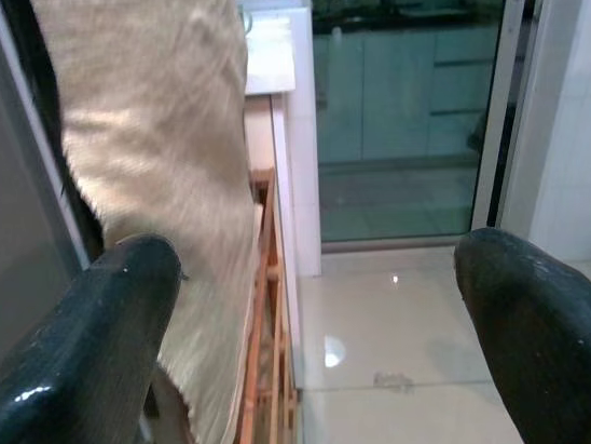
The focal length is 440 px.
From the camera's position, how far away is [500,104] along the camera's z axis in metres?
1.228

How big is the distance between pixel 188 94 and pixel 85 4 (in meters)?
0.086

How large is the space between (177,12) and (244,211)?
0.614 ft

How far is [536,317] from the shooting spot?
7.2 cm

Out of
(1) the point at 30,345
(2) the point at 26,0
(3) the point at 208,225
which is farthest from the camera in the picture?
(3) the point at 208,225

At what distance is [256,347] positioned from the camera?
1.241ft

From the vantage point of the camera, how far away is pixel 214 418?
0.832ft

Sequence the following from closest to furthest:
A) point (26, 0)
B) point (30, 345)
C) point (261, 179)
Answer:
point (30, 345) → point (26, 0) → point (261, 179)

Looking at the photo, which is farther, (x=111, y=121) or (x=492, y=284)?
(x=111, y=121)

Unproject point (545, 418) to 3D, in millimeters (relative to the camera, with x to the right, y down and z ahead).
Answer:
(40, 32, 73)

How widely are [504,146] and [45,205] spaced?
1.333 meters

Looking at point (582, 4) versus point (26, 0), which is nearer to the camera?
point (26, 0)

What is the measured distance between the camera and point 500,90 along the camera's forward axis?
1.211m

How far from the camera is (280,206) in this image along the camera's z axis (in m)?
0.749

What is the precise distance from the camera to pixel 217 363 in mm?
259

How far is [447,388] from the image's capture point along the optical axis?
99.7cm

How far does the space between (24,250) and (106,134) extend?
6.4 centimetres

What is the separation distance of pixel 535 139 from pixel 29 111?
1.285 metres

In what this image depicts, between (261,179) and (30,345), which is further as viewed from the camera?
(261,179)

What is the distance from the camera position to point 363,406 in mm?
976

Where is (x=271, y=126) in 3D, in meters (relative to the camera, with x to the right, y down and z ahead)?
(-0.039, -0.149, 0.691)

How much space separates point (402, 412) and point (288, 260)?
0.445 m

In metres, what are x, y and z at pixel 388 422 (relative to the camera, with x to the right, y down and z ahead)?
(0.197, 0.426, 0.944)
